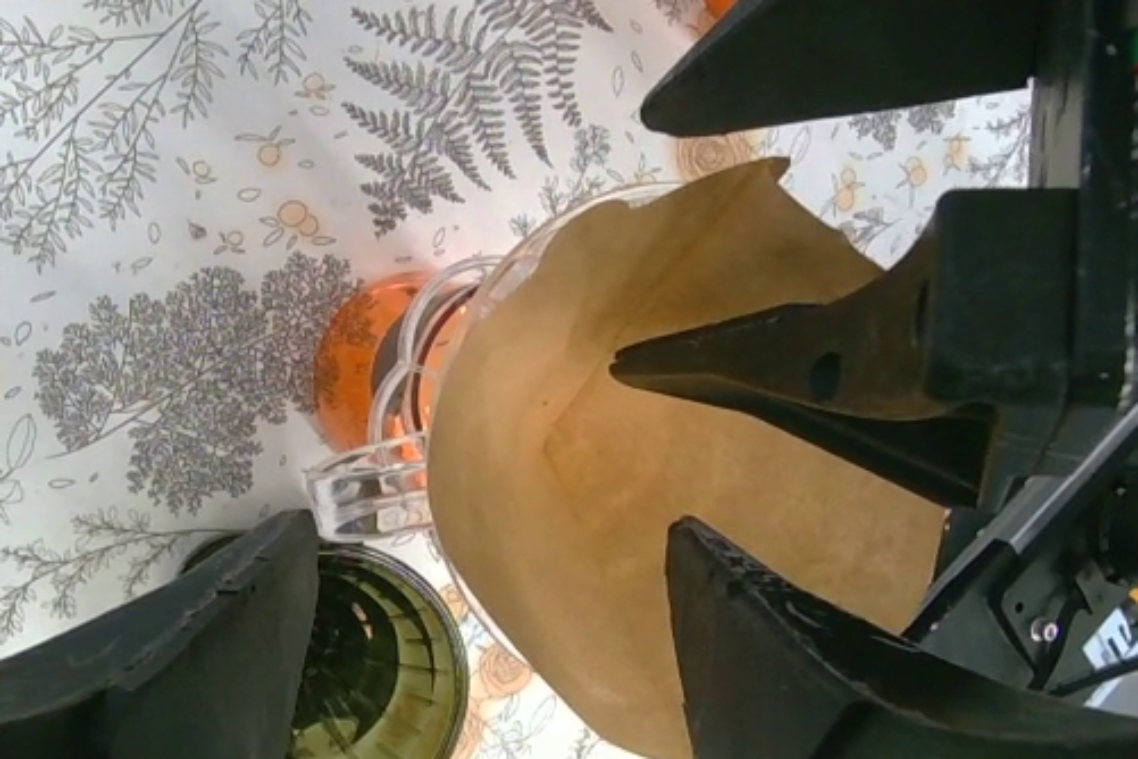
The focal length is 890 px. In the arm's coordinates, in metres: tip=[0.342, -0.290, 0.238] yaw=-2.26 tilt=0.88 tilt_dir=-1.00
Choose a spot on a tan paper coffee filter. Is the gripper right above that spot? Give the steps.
Tan paper coffee filter: pixel (564, 471)
Going straight down, the gripper lands at: (476, 527)
Error right in the picture ≈ 0.033 m
Error up in the picture ≈ 0.005 m
Picture right, in the arm's axes = (cos(yaw), sin(yaw)) = (cos(-2.26), sin(-2.26)) = (-0.636, -0.772)
Picture up, in the arm's axes = (-sin(yaw), cos(yaw)) = (0.772, -0.636)
Move = error right × picture right + error up × picture up = 0.033 × (-0.636, -0.772) + 0.005 × (0.772, -0.636) = (-0.017, -0.029) m
Goal = tip + move = (0.342, -0.290) + (-0.017, -0.029) = (0.325, -0.319) m
Distance to move = √((-0.017)² + (-0.029)²) = 0.034 m
Lined up (within 0.02 m)? 0.034 ≥ 0.02, so no
